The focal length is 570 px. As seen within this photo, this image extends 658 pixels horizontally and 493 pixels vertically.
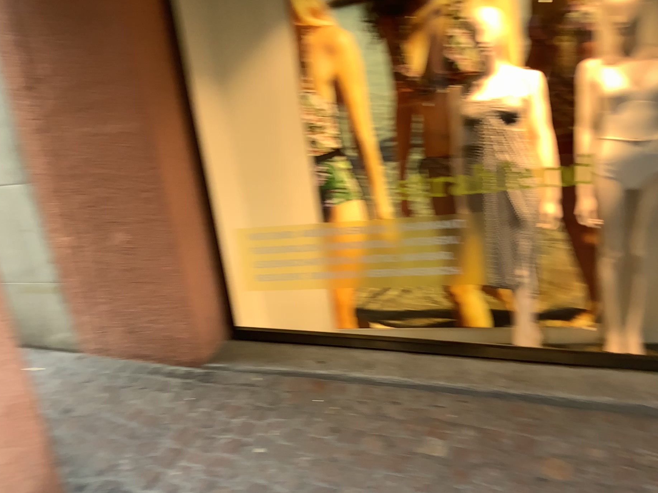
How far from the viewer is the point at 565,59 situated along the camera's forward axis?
2738 millimetres

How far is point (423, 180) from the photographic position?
309 cm

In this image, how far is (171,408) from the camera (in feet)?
7.96

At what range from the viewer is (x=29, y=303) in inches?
111

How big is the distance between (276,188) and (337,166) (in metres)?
0.42

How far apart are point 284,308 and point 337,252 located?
3.42 ft

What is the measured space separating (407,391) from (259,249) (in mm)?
942

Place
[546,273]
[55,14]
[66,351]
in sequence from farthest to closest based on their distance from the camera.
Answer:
[546,273] > [66,351] > [55,14]

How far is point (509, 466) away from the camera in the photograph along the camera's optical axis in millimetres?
1981

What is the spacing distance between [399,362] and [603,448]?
87cm

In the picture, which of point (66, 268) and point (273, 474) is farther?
point (66, 268)

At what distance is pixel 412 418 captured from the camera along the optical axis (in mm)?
2263

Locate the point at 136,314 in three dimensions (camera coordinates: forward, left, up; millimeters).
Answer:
(2667, 906, -319)

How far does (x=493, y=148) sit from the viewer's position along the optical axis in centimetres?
267

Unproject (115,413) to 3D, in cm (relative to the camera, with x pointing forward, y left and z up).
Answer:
(241, 91, -71)

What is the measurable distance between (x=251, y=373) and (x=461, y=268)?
44.1 inches

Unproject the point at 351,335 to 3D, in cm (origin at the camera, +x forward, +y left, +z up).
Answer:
(281, -11, -44)

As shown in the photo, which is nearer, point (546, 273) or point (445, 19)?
point (445, 19)

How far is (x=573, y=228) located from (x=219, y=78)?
2.07m

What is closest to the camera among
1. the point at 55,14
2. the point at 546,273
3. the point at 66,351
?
the point at 55,14

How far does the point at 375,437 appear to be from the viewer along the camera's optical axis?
2165 mm

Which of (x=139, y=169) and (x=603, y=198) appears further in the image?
(x=603, y=198)

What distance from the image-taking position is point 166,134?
257cm
